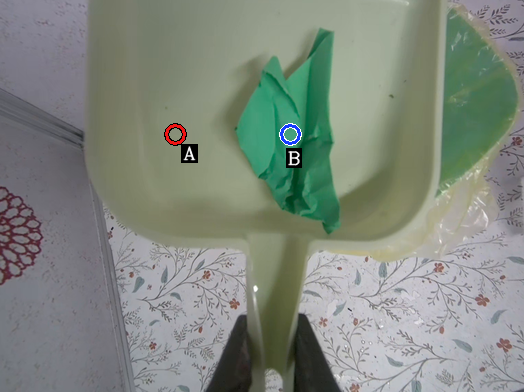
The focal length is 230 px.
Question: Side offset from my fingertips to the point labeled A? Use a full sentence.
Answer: With respect to the gripper tips, the lateral displacement of the point labeled A is 40 millimeters left.

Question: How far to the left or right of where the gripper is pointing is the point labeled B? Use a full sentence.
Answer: The arm's lateral step to align the jaws with the point labeled B is 9 millimeters right.

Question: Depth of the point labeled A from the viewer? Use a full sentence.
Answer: The range from the camera to the point labeled A is 99 millimeters.

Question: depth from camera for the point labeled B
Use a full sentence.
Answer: In this image, the depth of the point labeled B is roughly 103 millimeters.

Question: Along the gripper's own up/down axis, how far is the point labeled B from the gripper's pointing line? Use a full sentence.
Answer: The gripper's vertical error to the point labeled B, expressed in its own frame, is 65 millimeters up.

